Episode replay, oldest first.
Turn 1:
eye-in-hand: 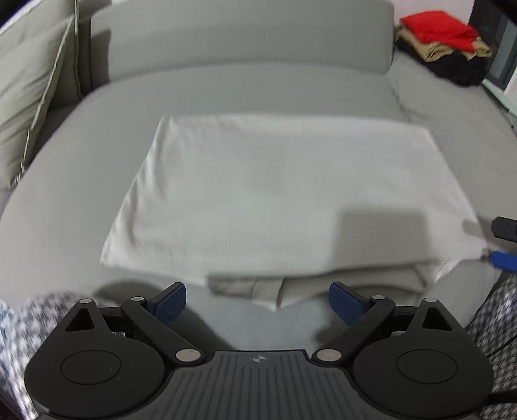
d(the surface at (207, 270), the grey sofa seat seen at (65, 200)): 22.6 cm
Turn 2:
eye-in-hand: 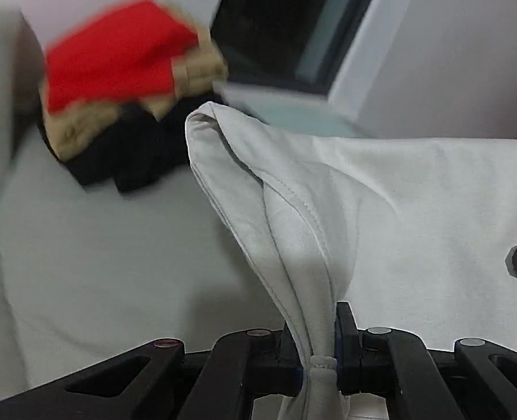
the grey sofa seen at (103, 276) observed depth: 34.9 cm
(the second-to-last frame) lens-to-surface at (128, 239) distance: 21.0 cm
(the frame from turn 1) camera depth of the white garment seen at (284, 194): 22.4 cm
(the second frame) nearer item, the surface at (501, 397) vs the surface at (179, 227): the surface at (501, 397)
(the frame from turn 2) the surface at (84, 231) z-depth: 38.6 cm
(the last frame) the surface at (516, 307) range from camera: 16.0 cm
